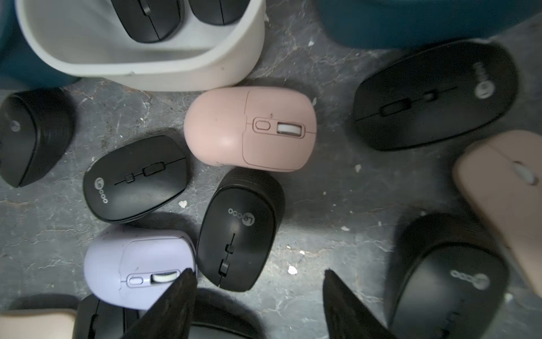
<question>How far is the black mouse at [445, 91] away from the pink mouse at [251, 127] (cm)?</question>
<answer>about 12.4 centimeters</answer>
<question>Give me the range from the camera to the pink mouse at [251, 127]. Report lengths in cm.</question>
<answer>about 13.0 centimeters</answer>
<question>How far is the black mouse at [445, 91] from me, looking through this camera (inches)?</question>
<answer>about 4.7 inches</answer>
